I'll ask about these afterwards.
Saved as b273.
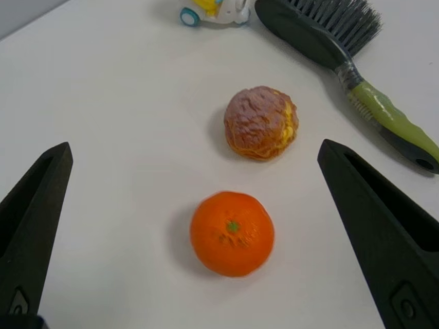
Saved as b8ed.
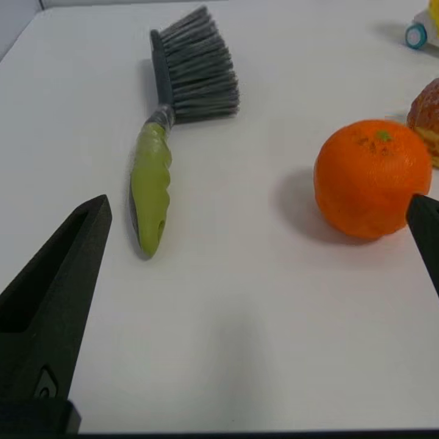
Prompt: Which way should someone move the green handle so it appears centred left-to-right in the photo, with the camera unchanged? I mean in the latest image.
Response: right

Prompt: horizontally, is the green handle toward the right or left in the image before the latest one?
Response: right

